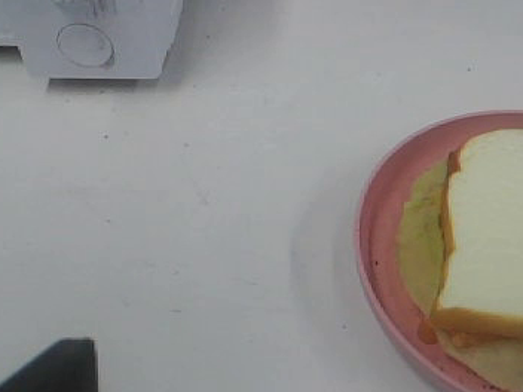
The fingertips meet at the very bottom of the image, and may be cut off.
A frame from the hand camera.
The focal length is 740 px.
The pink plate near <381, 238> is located 31.1 centimetres from the end effector's fingertips.
